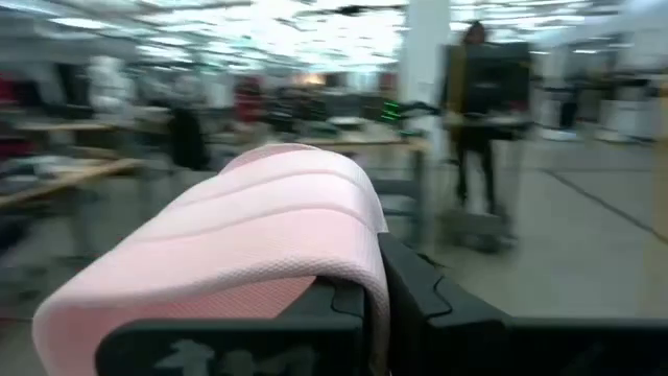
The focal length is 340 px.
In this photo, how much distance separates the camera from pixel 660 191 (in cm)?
365.2

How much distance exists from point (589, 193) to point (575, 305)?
91.29 inches

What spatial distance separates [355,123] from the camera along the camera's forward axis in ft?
10.168

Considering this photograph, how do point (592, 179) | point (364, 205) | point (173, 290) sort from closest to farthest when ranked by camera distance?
point (173, 290)
point (364, 205)
point (592, 179)

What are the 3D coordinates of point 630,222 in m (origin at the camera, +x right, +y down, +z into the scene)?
(2.621, 0.294, 2.950)

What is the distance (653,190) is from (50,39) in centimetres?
763.7

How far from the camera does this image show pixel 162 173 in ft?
12.104

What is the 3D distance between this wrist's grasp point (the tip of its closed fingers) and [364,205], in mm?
17

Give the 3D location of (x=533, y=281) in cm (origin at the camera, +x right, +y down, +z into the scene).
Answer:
(130.9, 60.4, 220.1)

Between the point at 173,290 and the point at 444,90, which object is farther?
the point at 444,90

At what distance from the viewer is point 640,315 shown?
1842mm

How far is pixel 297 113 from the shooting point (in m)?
2.889

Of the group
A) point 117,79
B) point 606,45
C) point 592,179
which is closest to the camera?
point 117,79

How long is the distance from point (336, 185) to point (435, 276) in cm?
5.9

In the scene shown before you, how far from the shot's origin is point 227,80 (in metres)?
5.025

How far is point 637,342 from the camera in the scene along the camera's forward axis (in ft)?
0.112

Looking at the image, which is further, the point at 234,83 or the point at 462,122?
the point at 234,83

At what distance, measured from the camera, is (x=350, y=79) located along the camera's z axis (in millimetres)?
4767

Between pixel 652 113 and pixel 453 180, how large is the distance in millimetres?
5040

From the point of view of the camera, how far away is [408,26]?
10.516ft

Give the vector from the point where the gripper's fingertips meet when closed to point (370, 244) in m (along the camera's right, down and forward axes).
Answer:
(-0.001, -0.003, -0.017)

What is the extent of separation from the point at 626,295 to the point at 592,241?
75.0 cm

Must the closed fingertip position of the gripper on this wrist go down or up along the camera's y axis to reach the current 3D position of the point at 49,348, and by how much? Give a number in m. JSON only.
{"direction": "down", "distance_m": 0.027}

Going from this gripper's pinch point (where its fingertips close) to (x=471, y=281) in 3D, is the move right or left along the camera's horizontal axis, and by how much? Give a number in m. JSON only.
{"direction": "right", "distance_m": 0.901}

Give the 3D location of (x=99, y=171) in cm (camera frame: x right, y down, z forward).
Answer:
(-164.1, -12.5, 232.0)

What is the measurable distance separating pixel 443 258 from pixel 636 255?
139.2 cm

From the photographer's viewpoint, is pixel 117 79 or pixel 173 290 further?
pixel 117 79
